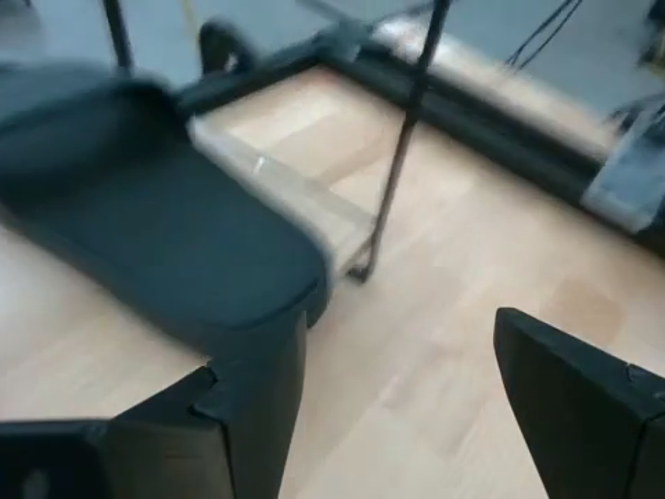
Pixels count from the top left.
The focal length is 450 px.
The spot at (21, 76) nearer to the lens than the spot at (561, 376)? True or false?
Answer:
False.
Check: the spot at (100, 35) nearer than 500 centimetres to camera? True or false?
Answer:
True.
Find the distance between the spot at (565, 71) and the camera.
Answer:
226.6 centimetres.
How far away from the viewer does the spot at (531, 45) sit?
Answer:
253.6 centimetres.
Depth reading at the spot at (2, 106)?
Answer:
19.4 centimetres.
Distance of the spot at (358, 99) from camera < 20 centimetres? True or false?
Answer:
False.
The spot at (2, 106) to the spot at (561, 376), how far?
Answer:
22.7 centimetres.
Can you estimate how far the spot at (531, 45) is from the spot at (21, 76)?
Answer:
288.6 centimetres.
